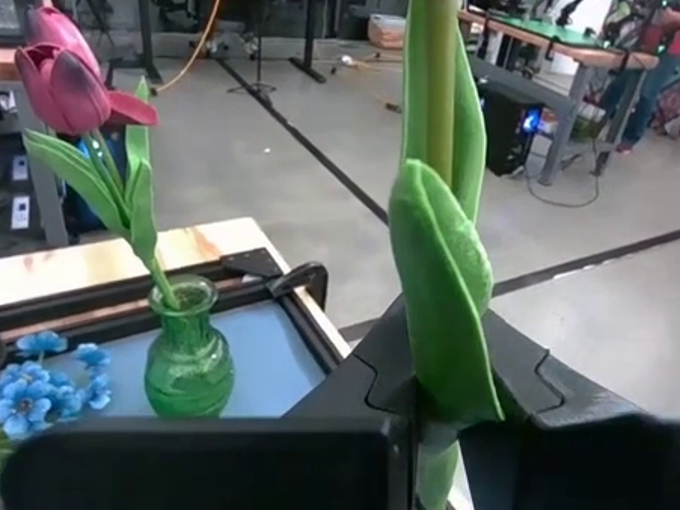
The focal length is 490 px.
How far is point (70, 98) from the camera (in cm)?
22.9
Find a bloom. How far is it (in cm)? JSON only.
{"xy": [44, 343], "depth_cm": 43.6}
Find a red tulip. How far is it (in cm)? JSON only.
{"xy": [74, 103], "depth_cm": 23.2}
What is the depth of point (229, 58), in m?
4.380
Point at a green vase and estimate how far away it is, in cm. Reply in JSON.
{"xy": [189, 374], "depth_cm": 38.5}
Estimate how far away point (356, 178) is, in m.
2.769
